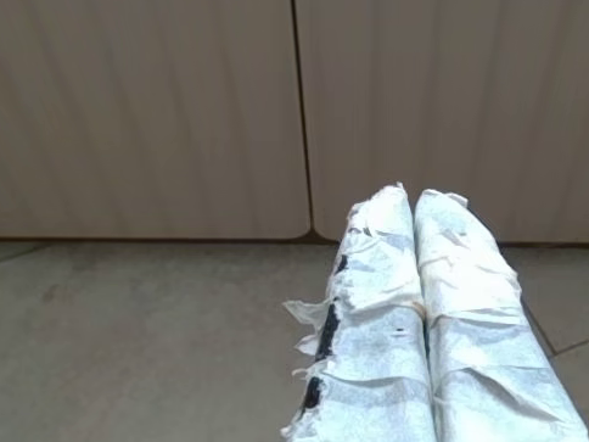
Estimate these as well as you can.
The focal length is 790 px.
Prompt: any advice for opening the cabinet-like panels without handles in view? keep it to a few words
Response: pull gently at an edge

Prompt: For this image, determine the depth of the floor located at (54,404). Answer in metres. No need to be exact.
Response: 0.83 meters

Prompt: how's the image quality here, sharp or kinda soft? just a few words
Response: a bit soft and blurry

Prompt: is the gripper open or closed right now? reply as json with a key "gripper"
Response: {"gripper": "closed"}

